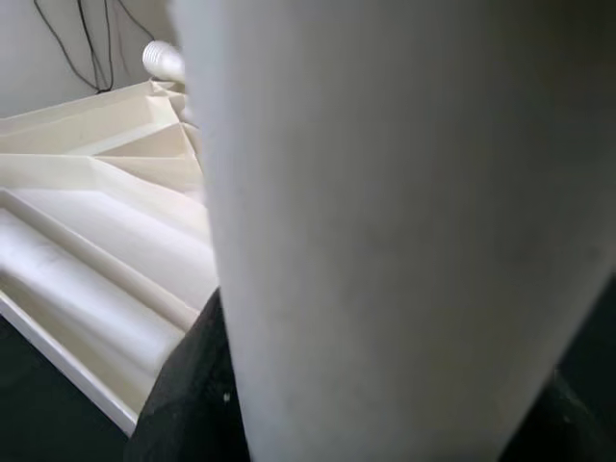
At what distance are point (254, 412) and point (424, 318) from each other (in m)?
0.031

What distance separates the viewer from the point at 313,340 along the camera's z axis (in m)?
0.058

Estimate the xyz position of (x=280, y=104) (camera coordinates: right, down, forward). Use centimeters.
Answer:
(-0.3, -1.4, 4.4)

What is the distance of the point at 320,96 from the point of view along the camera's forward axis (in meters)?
0.044

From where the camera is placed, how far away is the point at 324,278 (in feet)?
0.179

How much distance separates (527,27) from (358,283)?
0.035 m

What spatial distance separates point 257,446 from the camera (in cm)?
6.4

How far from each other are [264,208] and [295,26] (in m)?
0.024

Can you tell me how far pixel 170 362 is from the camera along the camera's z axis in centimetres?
6.5

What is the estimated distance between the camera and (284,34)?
0.039 m

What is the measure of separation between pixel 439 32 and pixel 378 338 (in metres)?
0.039

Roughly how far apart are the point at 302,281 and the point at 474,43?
0.118 feet

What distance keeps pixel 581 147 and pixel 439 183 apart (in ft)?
0.058

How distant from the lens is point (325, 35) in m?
0.041

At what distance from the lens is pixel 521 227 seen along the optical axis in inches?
1.96

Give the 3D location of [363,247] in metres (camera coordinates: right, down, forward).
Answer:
(0.007, 0.003, 0.052)

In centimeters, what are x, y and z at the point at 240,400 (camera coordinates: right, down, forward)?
(-1.1, 2.8, 6.4)

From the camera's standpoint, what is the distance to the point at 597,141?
0.154 feet
